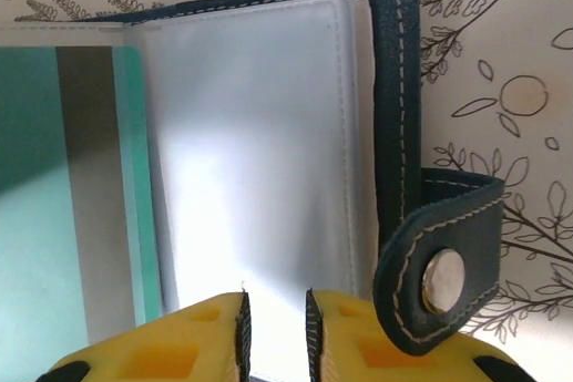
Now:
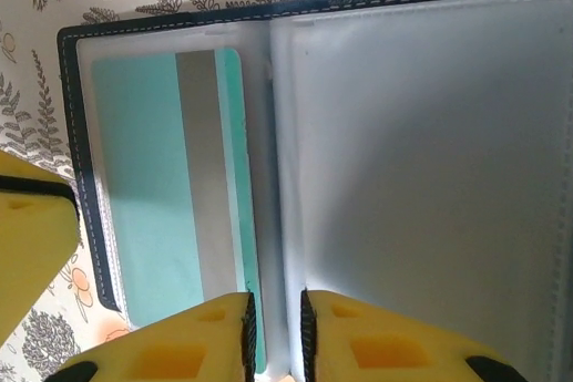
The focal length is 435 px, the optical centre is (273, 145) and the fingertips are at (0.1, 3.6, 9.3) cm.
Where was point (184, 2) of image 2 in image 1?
[59, 13]
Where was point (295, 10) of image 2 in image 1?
[152, 17]
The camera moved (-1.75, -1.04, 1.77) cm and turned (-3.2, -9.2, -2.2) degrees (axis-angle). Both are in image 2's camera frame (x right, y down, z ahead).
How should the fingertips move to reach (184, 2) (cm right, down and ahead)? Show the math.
Match in image 1: (59, 13)
Lens distortion: small
Corrected for the turn = (59, 13) rotated by (3.2, 9.2, 2.2) degrees = (142, -11)
Disparity in x = 142 - 184 = -42 px
Pixels from centre = 142 - 273 = -131 px
Depth = (focal length * move right - pixels from centre * move ahead) / disparity = (435 * (-1.75) - (-131) * 1.77) / (-42) = (-761.25 - (-231.87)) / (-42) = -529.38 / (-42) = 12.6 cm
Right of the camera = (x - centre x) * depth / focal length = (184 - 273) * 12.6 / 435 = -2.6 cm
Down from the camera = (y - centre y) * depth / focal length = (2 - 145) * 12.6 / 435 = -4.1 cm
Offset = (right, down, depth) - fingertips = (-2.6, -4.1, 12.6) - (0.1, 3.6, 9.3) = (-2.7, -7.7, 3.3) cm
Between the fingers? no
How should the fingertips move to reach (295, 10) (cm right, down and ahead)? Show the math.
Match in image 1: (152, 17)
Lens distortion: small
Corrected for the turn = (152, 17) rotated by (3.2, 9.2, 2.2) degrees = (228, -9)
Disparity in x = 228 - 295 = -67 px
Pixels from centre = 228 - 273 = -45 px
Depth = (focal length * move right - pixels from centre * move ahead) / disparity = (435 * (-1.75) - (-45) * 1.77) / (-67) = (-761.25 - (-79.65)) / (-67) = -681.6 / (-67) = 10.2 cm
Right of the camera = (x - centre x) * depth / focal length = (295 - 273) * 10.2 / 435 = 0.5 cm
Down from the camera = (y - centre y) * depth / focal length = (10 - 145) * 10.2 / 435 = -3.2 cm
Offset = (right, down, depth) - fingertips = (0.5, -3.2, 10.2) - (0.1, 3.6, 9.3) = (0.4, -6.8, 0.9) cm
Between the fingers? no
